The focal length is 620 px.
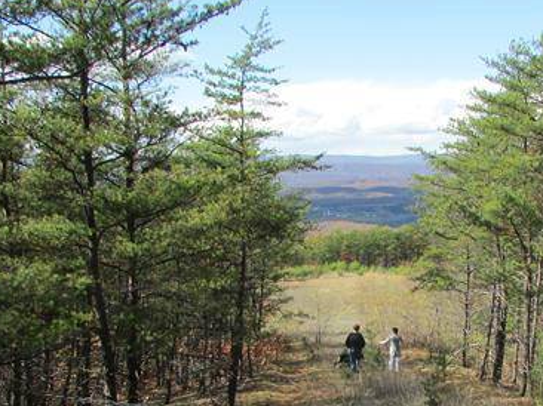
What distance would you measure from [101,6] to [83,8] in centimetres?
23

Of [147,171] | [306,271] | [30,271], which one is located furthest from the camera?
[306,271]

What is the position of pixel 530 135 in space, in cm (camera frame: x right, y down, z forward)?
(759, -202, 1770)

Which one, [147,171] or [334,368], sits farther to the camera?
[334,368]

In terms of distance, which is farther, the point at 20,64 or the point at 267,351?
the point at 267,351

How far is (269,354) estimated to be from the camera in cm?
2493

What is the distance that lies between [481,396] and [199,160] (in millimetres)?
8584

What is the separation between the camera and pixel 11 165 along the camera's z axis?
40.7 feet

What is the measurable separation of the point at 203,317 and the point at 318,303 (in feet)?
95.3

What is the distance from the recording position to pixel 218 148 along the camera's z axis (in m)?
14.7

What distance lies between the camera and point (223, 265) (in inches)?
591

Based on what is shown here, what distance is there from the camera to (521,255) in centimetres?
1949

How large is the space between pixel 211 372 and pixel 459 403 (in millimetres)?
11494

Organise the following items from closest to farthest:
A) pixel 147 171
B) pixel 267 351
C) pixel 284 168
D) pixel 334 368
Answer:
pixel 147 171 < pixel 284 168 < pixel 334 368 < pixel 267 351

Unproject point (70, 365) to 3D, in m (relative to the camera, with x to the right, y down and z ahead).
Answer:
(-3.92, 3.29, 13.07)

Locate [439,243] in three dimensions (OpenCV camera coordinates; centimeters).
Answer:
(720, 172, 2599)

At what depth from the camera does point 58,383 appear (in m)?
16.1

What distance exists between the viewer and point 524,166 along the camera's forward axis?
16955mm

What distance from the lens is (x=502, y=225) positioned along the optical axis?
18.6 m

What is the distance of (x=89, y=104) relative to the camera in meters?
9.14

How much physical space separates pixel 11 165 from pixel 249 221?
4.72 metres

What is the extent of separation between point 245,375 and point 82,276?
13631mm

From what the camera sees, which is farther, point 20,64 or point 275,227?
point 275,227
